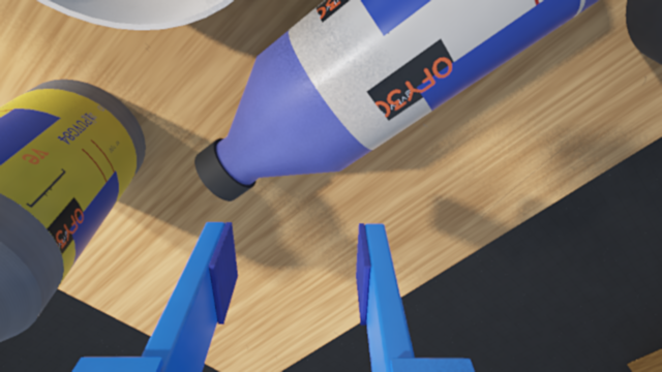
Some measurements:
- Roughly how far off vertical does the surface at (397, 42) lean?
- About 71 deg.
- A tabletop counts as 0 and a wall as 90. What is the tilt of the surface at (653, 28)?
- About 85 deg.
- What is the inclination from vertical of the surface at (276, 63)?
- About 29 deg.
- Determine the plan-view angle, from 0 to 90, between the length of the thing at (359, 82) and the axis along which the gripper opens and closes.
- About 38 deg.
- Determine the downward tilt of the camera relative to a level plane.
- About 57 deg.
